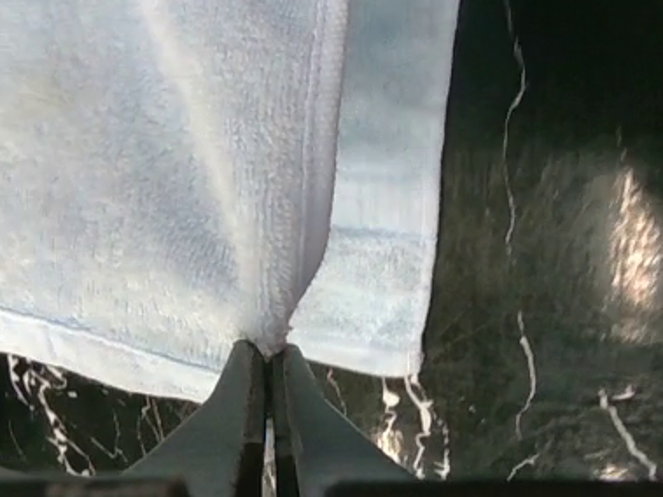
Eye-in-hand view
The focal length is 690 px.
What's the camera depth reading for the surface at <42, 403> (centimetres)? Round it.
39 cm
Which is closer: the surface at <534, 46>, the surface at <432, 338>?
the surface at <534, 46>
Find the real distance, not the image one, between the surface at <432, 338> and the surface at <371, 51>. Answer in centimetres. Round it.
11 cm
